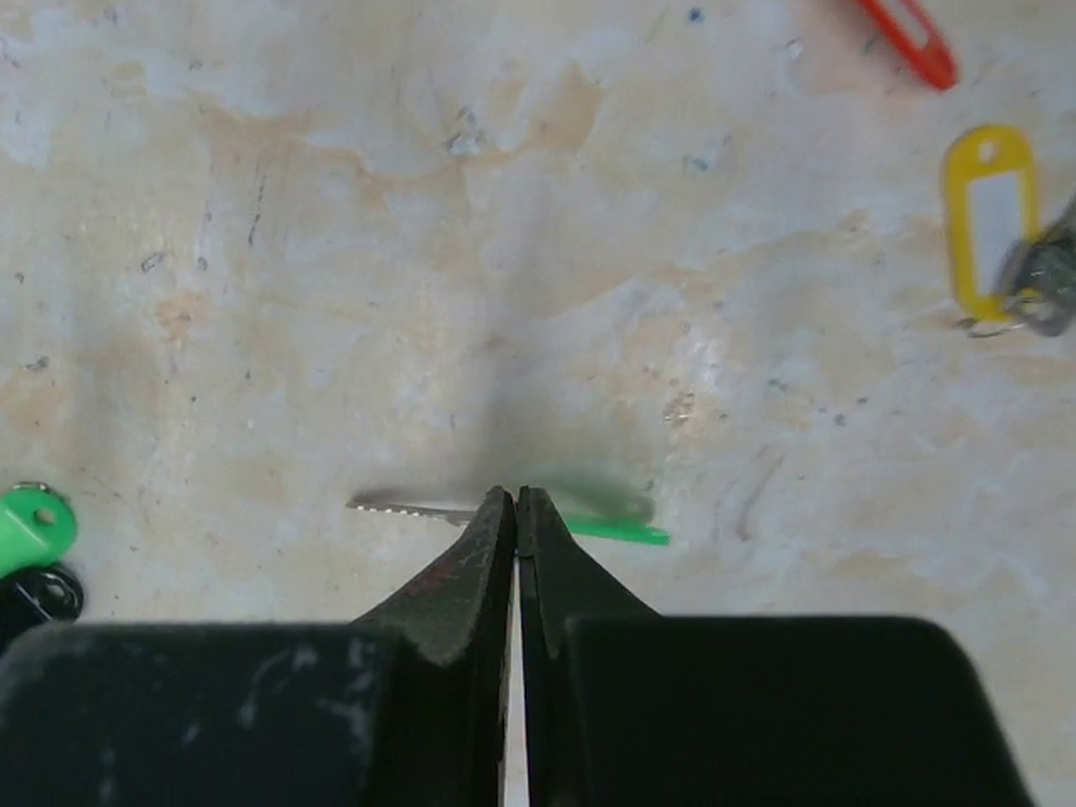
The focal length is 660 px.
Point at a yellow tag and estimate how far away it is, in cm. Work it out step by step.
Location: (992, 184)
Endpoints: (985, 126), (1003, 321)
Size in pixels = sqrt((1003 - 985)^2 + (321 - 126)^2) = 196 px
Real size: about 4.9 cm
Distance = focal length * real size / size in pixels = 660 * 4.9 / 196 = 16.5 cm
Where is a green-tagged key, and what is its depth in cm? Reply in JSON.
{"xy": [39, 528], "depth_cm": 17.9}
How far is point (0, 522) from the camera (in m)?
0.18
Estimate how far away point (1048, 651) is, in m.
0.19
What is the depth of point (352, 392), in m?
0.18
